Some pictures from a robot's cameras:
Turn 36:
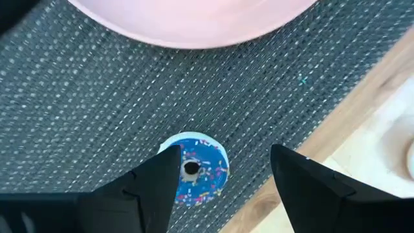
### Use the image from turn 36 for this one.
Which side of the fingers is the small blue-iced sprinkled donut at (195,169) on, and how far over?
left: 0.7 inches

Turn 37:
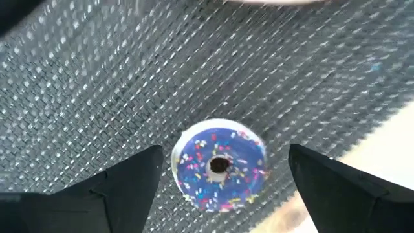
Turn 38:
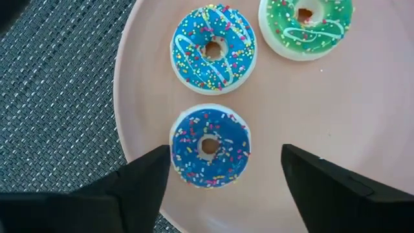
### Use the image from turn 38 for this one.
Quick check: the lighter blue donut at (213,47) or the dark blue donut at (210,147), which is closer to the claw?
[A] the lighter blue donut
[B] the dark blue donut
[B]

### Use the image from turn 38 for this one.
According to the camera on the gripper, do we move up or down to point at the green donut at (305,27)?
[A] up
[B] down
[A]

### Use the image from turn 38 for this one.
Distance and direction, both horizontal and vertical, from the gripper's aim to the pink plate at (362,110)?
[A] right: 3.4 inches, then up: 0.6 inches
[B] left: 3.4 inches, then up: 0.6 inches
[A]

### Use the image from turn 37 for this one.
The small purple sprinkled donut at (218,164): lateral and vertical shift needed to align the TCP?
left: 0.2 inches, then down: 0.1 inches

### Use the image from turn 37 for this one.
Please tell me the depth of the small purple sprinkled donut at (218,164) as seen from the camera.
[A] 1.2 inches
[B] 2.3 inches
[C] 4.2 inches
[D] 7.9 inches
[C]

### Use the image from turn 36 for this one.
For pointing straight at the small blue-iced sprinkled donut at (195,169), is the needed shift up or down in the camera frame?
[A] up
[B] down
[B]

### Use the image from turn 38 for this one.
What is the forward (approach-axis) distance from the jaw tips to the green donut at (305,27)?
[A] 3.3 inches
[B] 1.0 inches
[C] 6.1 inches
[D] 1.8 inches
[B]

